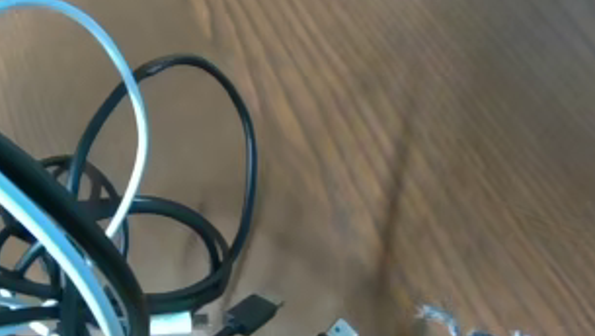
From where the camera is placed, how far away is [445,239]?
1.299 feet

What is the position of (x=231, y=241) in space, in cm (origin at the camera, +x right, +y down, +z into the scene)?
(-4.3, 4.6, 40.0)

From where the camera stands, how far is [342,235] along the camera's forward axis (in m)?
0.401

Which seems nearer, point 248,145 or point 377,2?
point 248,145

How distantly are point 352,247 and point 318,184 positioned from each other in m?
0.046

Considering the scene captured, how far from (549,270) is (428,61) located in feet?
0.507

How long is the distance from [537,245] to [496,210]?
0.030 meters

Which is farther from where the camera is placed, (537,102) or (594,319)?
(537,102)

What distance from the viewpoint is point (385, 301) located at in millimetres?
382

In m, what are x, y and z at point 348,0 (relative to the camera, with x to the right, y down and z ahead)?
(0.035, -0.122, 0.474)

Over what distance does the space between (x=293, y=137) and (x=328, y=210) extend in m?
0.057

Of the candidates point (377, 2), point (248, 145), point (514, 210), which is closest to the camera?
point (514, 210)

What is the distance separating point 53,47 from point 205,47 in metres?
0.124

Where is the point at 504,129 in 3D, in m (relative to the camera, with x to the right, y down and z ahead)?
(0.127, -0.024, 0.423)

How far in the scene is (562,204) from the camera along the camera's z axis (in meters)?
0.401

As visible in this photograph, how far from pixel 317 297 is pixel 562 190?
0.523ft

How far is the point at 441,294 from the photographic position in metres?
0.383

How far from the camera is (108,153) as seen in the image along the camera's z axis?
0.436 metres

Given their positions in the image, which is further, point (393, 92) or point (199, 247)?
point (393, 92)

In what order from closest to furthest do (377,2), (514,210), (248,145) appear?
(514,210), (248,145), (377,2)

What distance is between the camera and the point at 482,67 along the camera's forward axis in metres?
0.443

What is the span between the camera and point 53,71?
46.9 cm

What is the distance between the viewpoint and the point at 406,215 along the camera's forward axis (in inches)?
15.88
